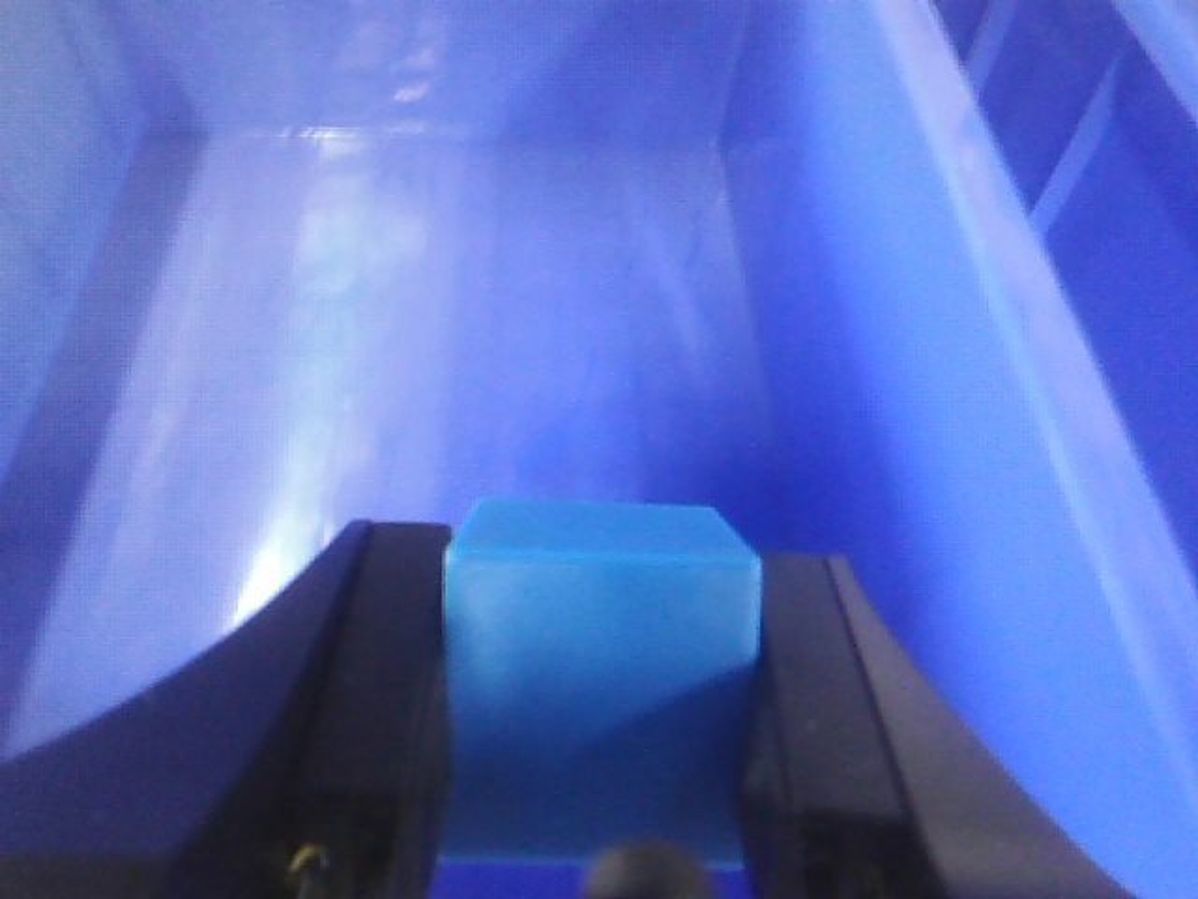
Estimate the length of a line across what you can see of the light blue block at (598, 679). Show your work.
Real span ~ 3.1 cm
Opposite edges: (448, 678), (750, 682)
Apparent span = sqrt((750 - 448)**2 + (682 - 678)**2) = 302 px
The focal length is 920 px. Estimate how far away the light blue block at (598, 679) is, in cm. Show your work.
Depth = focal length * real span / apparent span = 920 * 3.1 / 302 = 9.4 cm
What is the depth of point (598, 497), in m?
0.38
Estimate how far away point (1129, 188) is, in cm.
33.6
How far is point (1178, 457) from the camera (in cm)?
31.6
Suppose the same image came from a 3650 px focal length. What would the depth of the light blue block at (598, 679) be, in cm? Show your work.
Depth = focal length * real span / apparent span = 3650 * 3.1 / 302 = 37.5 cm
